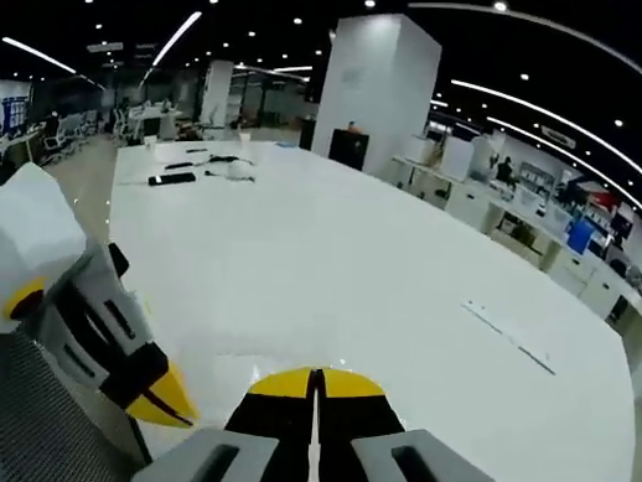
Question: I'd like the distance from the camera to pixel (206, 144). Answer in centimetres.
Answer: Approximately 133.2 centimetres

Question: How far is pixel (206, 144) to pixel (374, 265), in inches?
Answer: Approximately 49.5 inches

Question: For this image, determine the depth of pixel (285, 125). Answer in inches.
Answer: Approximately 216.2 inches

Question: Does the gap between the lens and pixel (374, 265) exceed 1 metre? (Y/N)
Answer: N

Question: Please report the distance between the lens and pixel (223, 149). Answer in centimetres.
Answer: Approximately 128.0 centimetres

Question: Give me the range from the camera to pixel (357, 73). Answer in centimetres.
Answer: Approximately 246.6 centimetres

